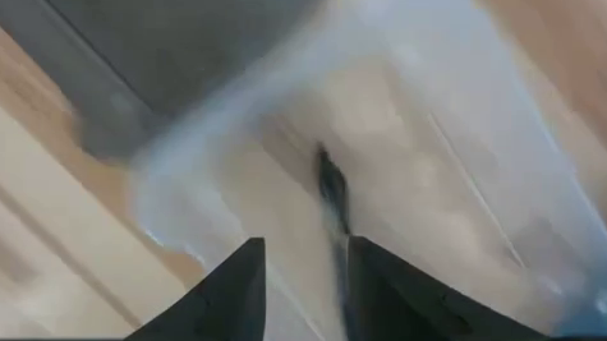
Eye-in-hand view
If I'm looking through this camera, how far away is pixel (486, 27)? -> Approx. 22.1 centimeters
Camera-to-pixel (514, 226) range? -> Approx. 23.8 centimeters
What's the depth to pixel (150, 159)? -> Approx. 22.6 centimeters
Depth estimate for pixel (226, 282), please. -> Approx. 7.6 centimeters
Compare the depth of pixel (438, 290) and pixel (361, 229). Which is farther? -> Pixel (361, 229)
Work out how far pixel (363, 176) is from the camera's viewpoint. -> Approx. 23.1 centimeters
